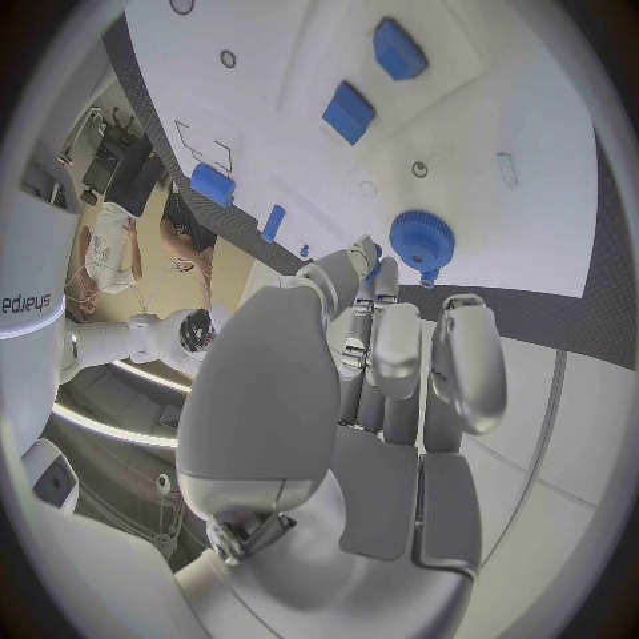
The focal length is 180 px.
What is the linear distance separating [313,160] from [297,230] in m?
0.123

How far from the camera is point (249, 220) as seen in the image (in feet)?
1.108

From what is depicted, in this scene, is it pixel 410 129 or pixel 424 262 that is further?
pixel 424 262

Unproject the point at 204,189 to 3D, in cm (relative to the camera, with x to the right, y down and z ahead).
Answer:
(-16.7, -15.0, 19.9)

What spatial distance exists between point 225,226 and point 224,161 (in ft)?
1.313

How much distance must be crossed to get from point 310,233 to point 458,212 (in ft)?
0.600

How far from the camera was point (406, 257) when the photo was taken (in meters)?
0.150

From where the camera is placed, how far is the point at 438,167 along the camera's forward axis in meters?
0.083

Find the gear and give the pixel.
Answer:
(422, 242)

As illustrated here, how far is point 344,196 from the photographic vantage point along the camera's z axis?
0.506 feet

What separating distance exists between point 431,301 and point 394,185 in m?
0.184

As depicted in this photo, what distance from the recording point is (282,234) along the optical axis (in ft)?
0.928

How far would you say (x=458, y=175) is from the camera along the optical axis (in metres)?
0.079

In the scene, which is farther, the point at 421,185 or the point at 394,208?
the point at 394,208

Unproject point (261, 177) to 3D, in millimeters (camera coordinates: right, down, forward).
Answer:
(-72, -138, 183)

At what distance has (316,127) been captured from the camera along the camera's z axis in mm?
97

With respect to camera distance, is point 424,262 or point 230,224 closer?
point 424,262

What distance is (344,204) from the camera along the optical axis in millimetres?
165
